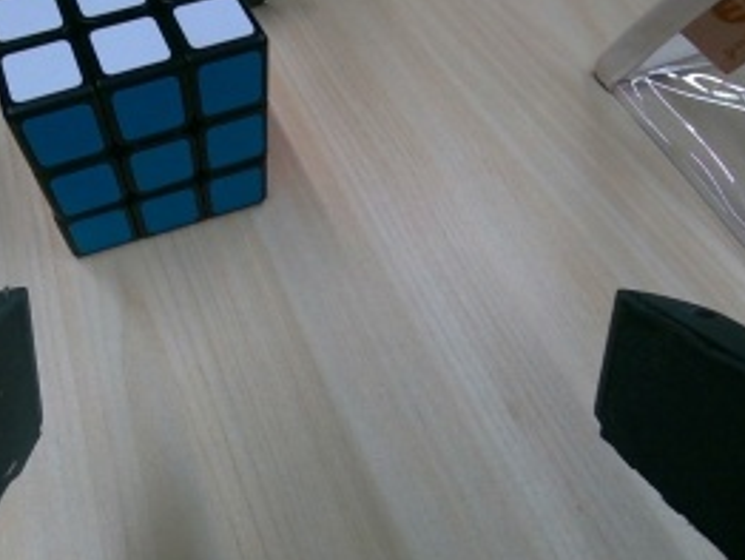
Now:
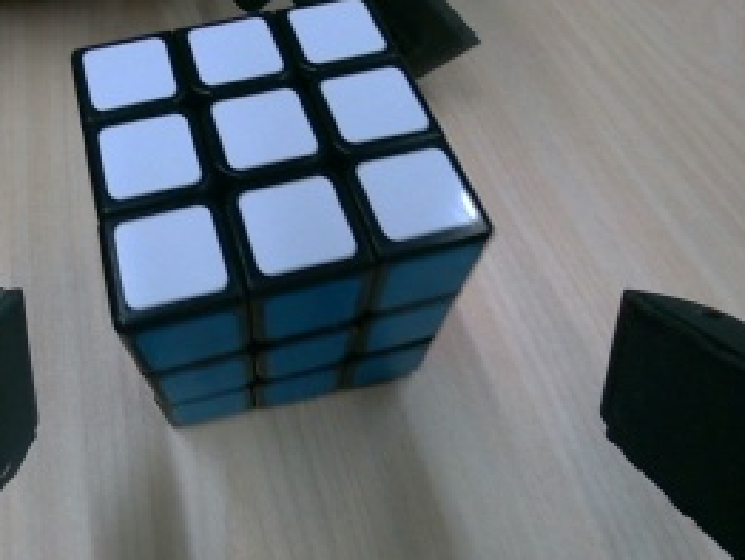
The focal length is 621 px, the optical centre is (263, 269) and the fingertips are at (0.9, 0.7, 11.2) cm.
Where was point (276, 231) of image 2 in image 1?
[115, 49]
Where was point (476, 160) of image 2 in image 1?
[311, 53]
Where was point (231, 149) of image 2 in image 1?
[83, 3]
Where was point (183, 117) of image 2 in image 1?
out of view
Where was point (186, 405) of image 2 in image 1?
[79, 220]
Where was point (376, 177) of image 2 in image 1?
[185, 12]
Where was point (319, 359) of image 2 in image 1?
[175, 173]
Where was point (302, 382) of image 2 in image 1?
[169, 202]
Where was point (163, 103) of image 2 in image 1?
out of view
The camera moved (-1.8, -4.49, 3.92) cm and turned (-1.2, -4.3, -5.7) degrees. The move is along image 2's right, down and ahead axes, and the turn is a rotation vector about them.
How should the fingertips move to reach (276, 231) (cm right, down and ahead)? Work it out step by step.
In image 1: (115, 49)
Lens distortion: small
Corrected for the turn = (115, 49) rotated by (1.2, 4.3, 5.7) degrees = (185, 26)
Parallax in y = 26 − 231 = -205 px
Pixels from centre = 26 − 269 = -243 px
Depth = (focal length × move down − pixels from centre × move ahead) / parallax = (621 × (-4.49) − (-243) × 3.92) / (-205) = (-2788.29 − (-952.56)) / (-205) = -1835.73 / (-205) = 9.0 cm
Right of the camera = (x − centre x) × depth / focal length = (276 − 263) × 9.0 / 621 = 0.2 cm
Down from the camera = (y − centre y) × depth / focal length = (231 − 269) × 9.0 / 621 = -0.6 cm
Offset = (right, down, depth) − fingertips = (0.2, -0.6, 9.0) − (0.9, 0.7, 11.2) = (-0.7, -1.3, -2.2) cm
Would closing now pinch that exact spot? no
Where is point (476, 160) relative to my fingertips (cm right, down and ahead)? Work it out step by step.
In image 1: (311, 53)
Lens distortion: small
Corrected for the turn = (311, 53) rotated by (1.2, 4.3, 5.7) degrees = (381, 44)
Parallax in y = 44 − 160 = -116 px
Pixels from centre = 44 − 269 = -225 px
Depth = (focal length × move down − pixels from centre × move ahead) / parallax = (621 × (-4.49) − (-225) × 3.92) / (-116) = (-2788.29 − (-882)) / (-116) = -1906.29 / (-116) = 16.4 cm
Right of the camera = (x − centre x) × depth / focal length = (476 − 263) × 16.4 / 621 = 5.6 cm
Down from the camera = (y − centre y) × depth / focal length = (160 − 269) × 16.4 / 621 = -2.9 cm
Offset = (right, down, depth) − fingertips = (5.6, -2.9, 16.4) − (0.9, 0.7, 11.2) = (4.7, -3.6, 5.2) cm
Would closing now pinch that exact spot? no
